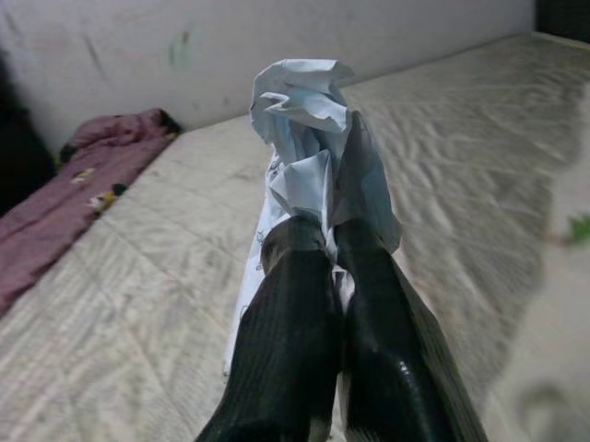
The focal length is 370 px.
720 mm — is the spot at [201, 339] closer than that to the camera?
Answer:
yes
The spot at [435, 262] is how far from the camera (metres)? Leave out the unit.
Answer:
0.475
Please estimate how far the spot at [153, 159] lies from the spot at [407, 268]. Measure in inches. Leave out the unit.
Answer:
39.3
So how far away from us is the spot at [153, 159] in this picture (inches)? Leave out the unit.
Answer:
48.5
